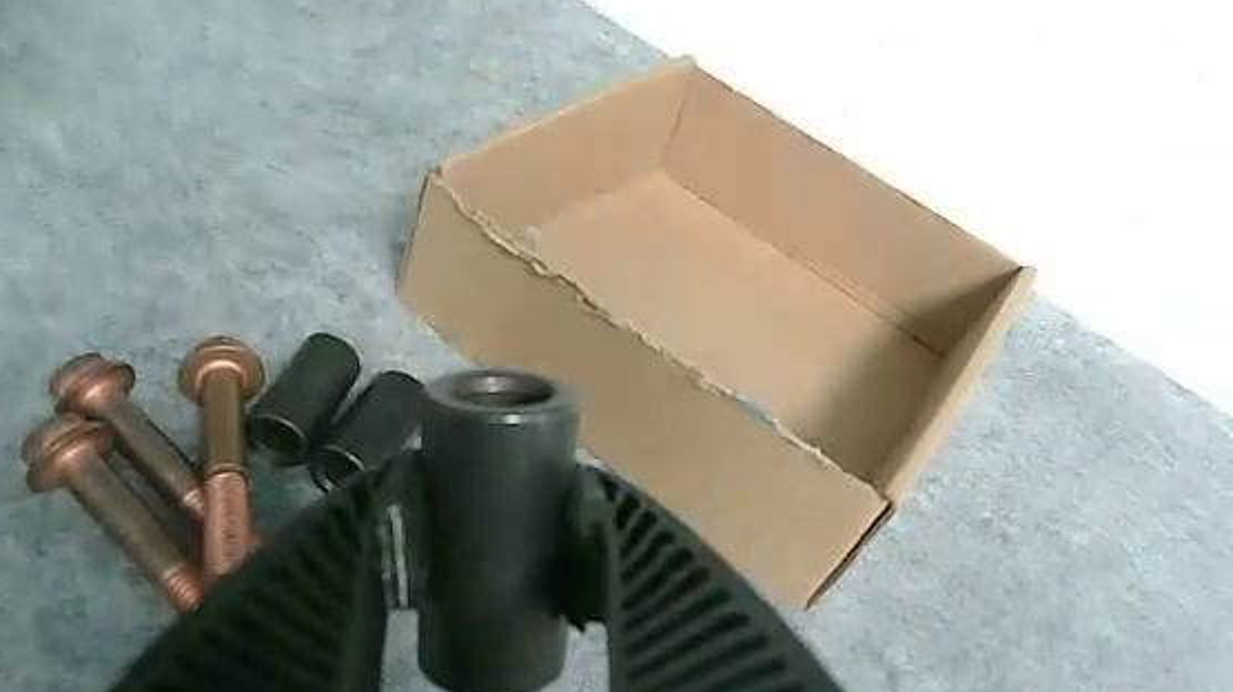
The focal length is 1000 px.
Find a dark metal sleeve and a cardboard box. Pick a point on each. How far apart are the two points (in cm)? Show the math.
Dark metal sleeve: pixel (495, 429), depth ≈ 11.0 cm
Cardboard box: pixel (772, 329), depth ≈ 35.4 cm
Difference in the image plane ≈ 8.5 cm
Depth difference = 35.4 - 11.0 = 24.4 cm
Straight-line distance = sqrt(difference in the image plane^2 + depth difference^2) = sqrt(8.5^2 + 24.4^2) = 25.8 cm
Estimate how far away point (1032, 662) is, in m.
0.276
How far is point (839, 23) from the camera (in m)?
0.455
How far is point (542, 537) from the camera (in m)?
0.115
